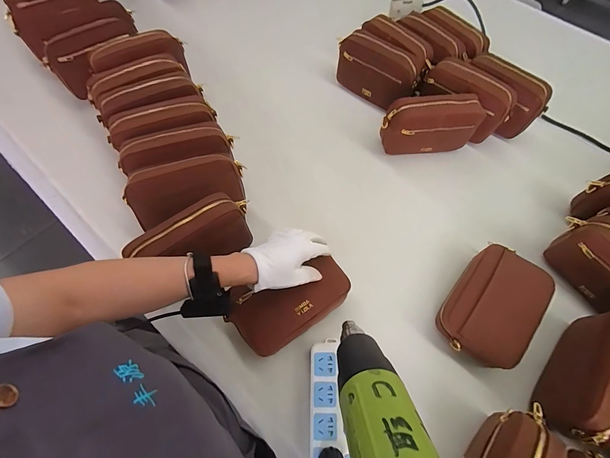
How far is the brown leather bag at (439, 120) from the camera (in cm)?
65.7
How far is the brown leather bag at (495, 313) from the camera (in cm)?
50.8
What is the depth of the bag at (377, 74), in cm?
74.4
